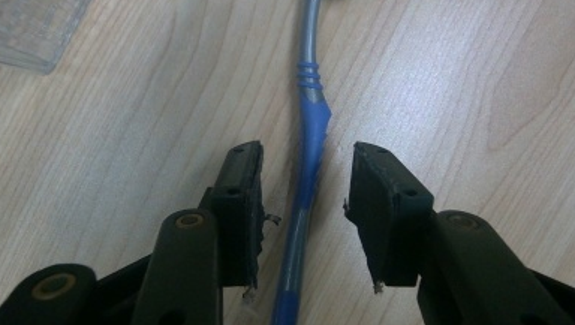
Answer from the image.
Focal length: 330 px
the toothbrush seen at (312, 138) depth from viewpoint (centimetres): 11.8
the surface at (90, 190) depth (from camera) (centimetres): 12.0
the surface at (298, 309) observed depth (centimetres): 12.6
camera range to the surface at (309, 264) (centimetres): 12.7
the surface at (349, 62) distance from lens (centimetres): 12.2
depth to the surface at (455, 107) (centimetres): 12.5
